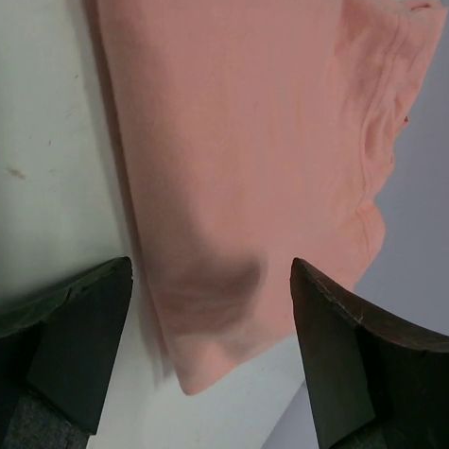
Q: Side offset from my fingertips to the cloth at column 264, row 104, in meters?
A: 0.022m right, more or less.
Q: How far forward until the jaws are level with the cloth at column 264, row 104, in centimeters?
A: About 5.0cm along the axis.
